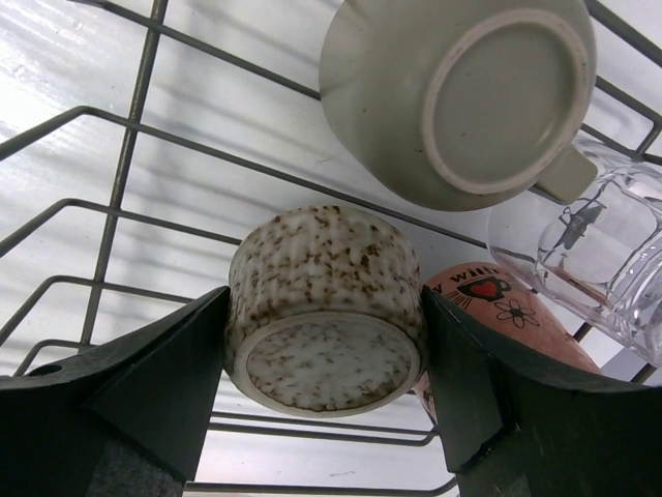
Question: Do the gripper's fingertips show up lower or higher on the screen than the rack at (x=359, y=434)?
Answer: higher

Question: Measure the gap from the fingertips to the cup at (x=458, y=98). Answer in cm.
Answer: around 8.5 centimetres

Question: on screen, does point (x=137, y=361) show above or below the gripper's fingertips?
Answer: below

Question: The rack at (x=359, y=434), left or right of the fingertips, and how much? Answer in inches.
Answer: right 0.7 inches

